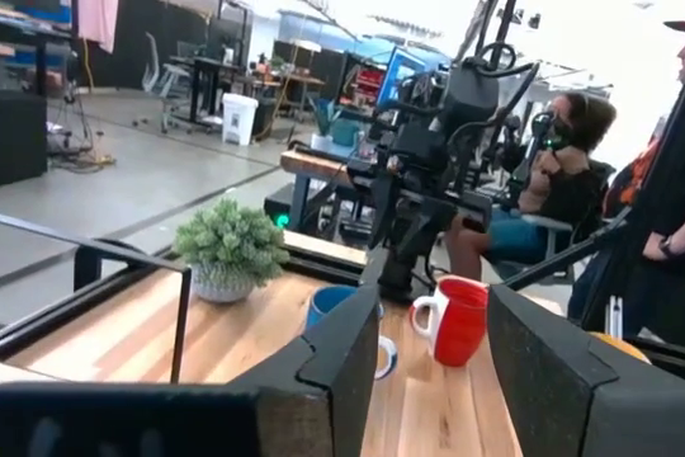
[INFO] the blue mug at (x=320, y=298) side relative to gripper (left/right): Left
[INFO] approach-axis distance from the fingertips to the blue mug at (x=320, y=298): 335 mm
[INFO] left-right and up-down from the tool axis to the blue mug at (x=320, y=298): 107 mm to the left, 186 mm down
